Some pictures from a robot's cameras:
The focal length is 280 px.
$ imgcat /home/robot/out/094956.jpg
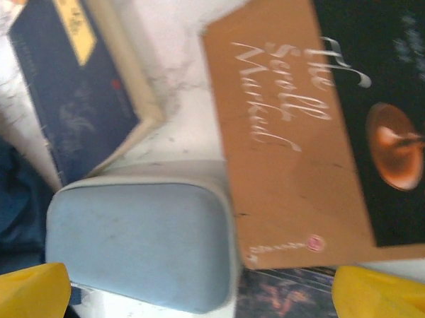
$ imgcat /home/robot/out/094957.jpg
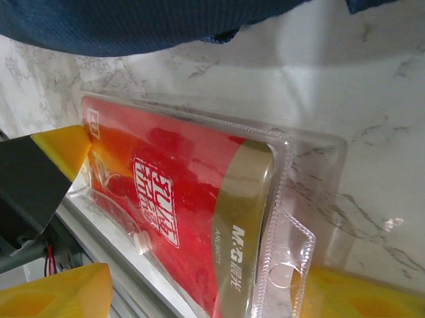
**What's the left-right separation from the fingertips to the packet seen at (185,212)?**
7 millimeters left

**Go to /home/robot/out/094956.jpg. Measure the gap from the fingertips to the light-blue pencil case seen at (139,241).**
90 millimeters

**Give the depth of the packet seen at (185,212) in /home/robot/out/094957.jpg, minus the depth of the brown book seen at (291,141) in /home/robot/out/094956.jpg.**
-28 millimeters

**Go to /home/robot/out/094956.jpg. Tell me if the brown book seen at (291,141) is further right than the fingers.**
yep

